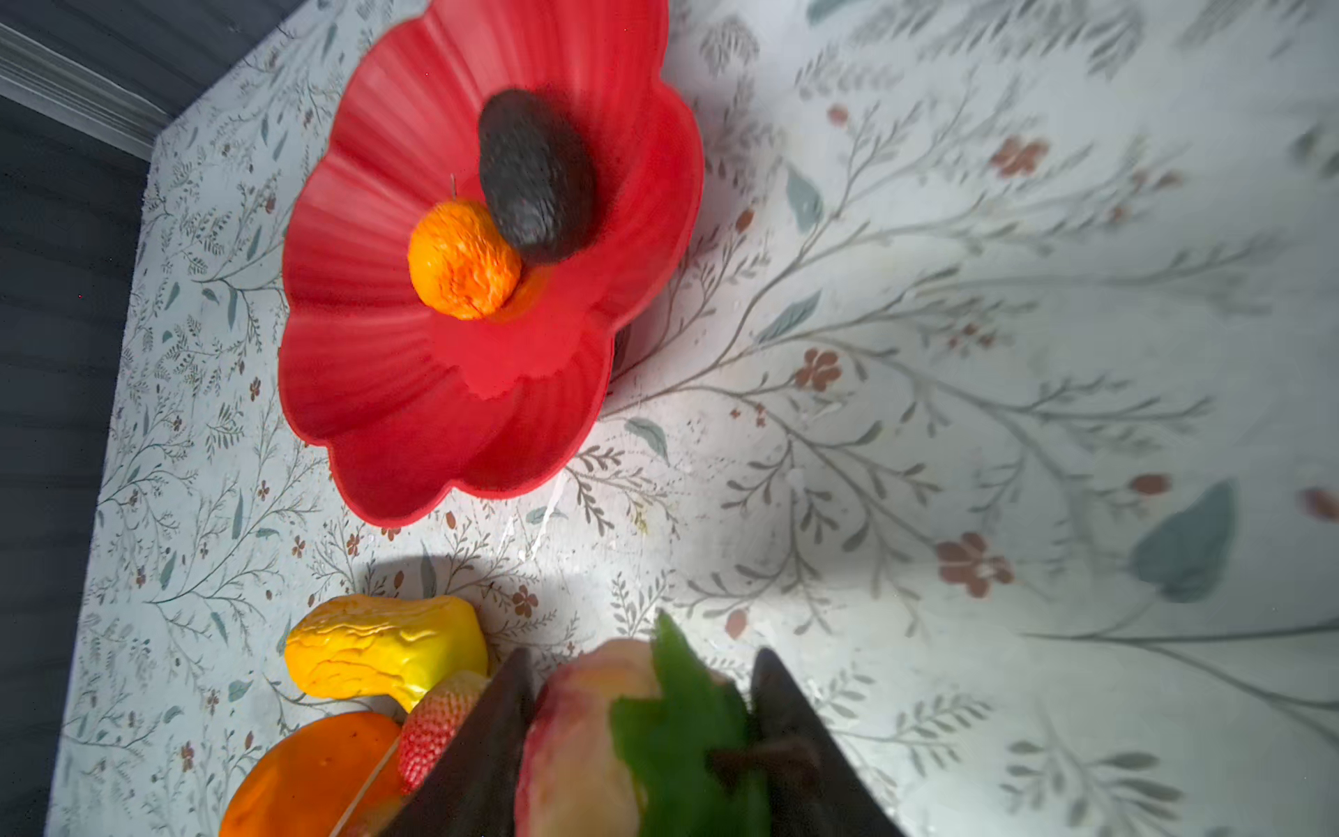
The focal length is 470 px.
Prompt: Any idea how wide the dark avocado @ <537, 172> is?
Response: Roughly 49 mm

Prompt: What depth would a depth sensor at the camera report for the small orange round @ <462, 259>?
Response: Roughly 217 mm

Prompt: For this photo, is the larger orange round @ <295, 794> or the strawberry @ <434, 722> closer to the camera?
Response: The strawberry

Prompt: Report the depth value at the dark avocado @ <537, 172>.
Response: Roughly 194 mm

